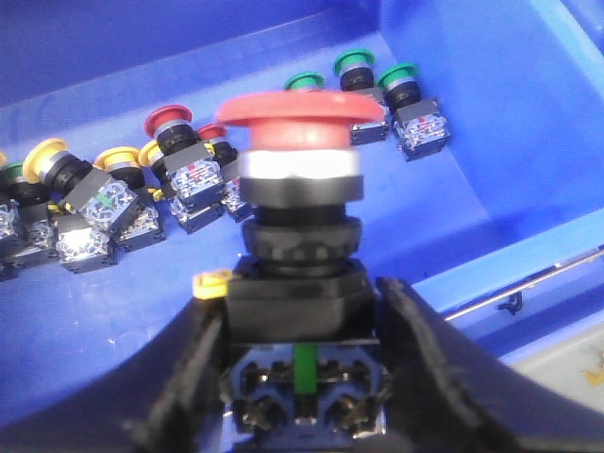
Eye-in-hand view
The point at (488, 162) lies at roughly 36 centimeters from the camera.
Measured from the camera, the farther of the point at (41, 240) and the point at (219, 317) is the point at (41, 240).
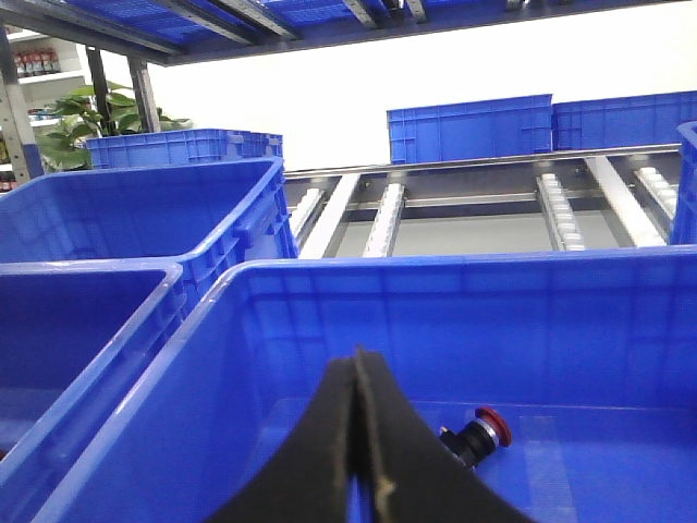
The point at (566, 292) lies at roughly 45 centimeters from the camera.
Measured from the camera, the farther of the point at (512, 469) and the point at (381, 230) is the point at (381, 230).
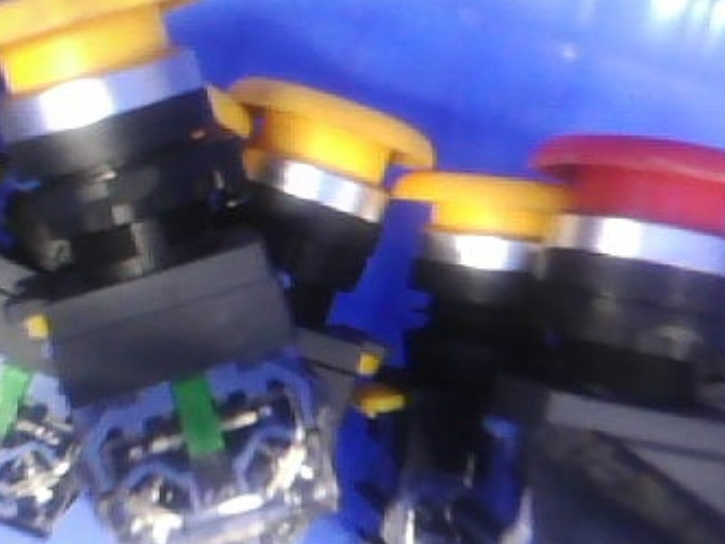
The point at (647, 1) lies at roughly 22 centimeters from the camera.
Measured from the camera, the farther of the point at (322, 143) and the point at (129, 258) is the point at (322, 143).
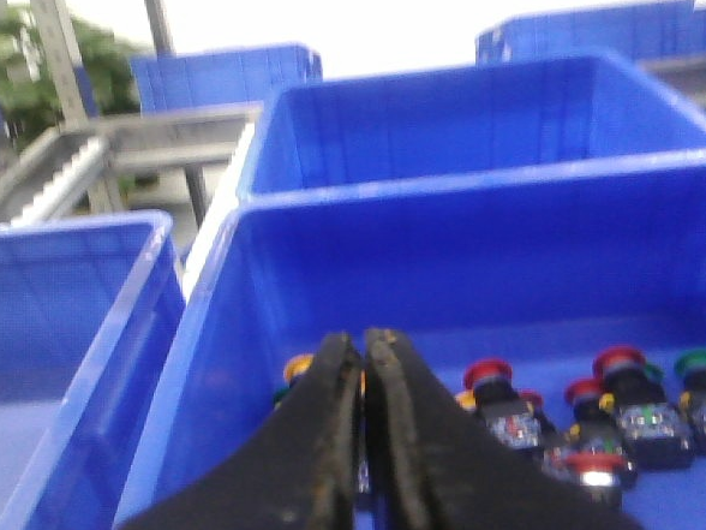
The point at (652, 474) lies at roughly 43 centimeters from the camera.
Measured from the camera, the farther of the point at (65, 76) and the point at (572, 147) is the point at (65, 76).
